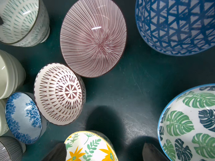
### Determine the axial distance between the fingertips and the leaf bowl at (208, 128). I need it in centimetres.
Something like 7.2 cm.

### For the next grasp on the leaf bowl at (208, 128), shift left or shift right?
Right, no doubt.

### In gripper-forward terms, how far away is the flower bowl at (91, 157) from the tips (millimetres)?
Roughly 95 mm.

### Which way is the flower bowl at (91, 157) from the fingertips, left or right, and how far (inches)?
About 0.8 in left.

